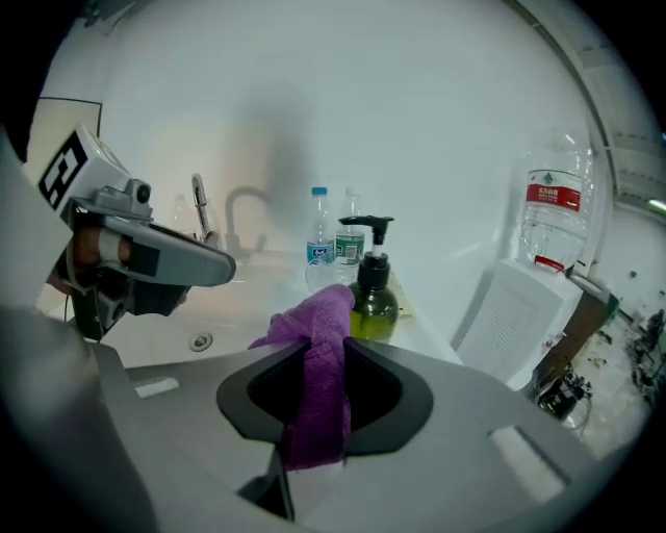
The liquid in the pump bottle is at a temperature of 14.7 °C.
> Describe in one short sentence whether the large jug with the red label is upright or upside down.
The large jug is upside down on top of the white dispenser.
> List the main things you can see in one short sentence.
I can see a purple cloth, a pump bottle, two small plastic bottles, a sink with a faucet, a large water jug on a white dispenser, and grippers.
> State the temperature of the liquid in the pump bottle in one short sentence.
The liquid in the pump bottle is at 14.7 °C.
> What's the distance from my viewpoint to the purple cloth at <318, 365>?
8.5 cm.
> How far back from the dispenser at <373, 298> is the spot at pixel <191, 292> along the optical axis?
22.9 cm.
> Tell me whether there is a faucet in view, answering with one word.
Yes
